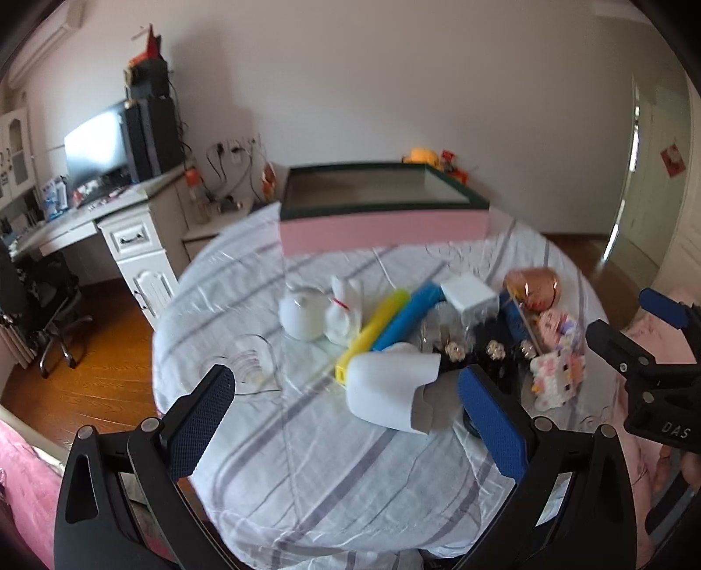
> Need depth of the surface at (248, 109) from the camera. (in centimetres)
The surface at (248, 109) sits about 105.8 cm away.
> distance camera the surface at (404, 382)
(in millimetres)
136 mm from the camera.
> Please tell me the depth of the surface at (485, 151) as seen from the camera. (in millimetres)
The camera is 1337 mm from the surface at (485, 151).
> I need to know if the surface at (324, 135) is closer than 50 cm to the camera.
No.
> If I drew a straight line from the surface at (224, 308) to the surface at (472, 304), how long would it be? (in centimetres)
Estimated: 23.1 cm.
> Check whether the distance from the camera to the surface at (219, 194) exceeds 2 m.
No.
